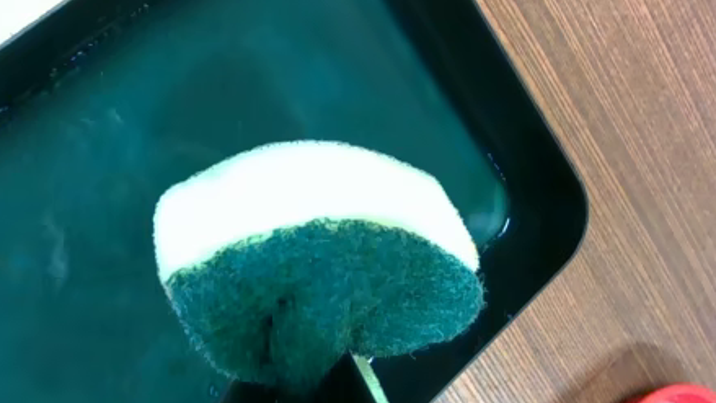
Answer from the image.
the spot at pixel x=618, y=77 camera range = 28.3 cm
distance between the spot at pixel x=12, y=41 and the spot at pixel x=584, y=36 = 25.1 cm
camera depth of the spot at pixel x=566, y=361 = 28.8 cm
